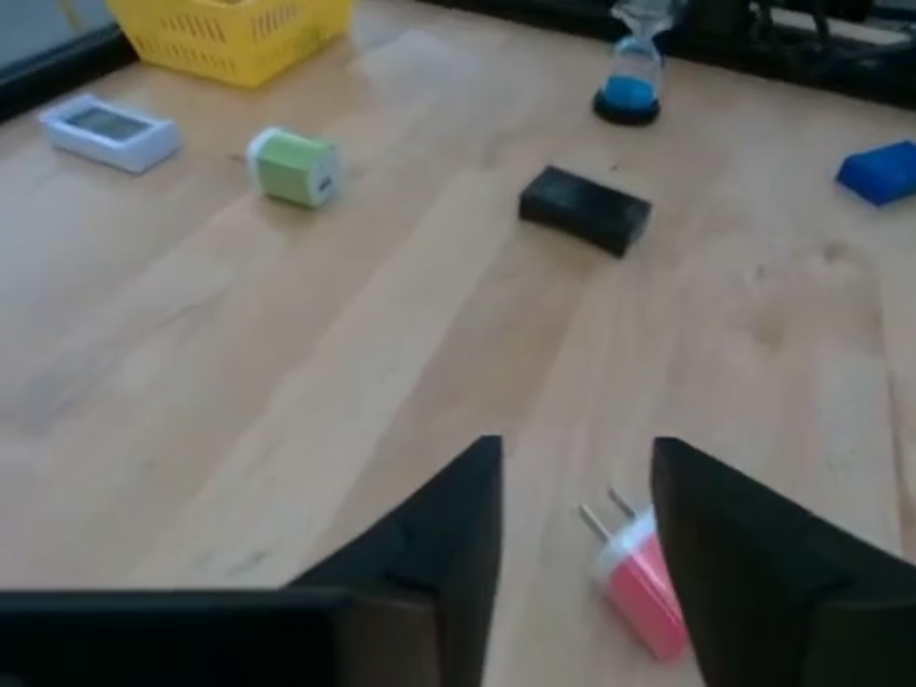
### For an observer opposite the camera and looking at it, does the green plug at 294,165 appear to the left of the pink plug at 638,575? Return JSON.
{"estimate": "no"}

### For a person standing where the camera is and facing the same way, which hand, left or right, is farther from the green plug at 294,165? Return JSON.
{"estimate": "right"}

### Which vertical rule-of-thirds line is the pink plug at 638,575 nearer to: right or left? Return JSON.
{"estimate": "right"}

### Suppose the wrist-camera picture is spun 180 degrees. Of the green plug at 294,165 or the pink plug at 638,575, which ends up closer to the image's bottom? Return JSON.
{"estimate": "the green plug"}

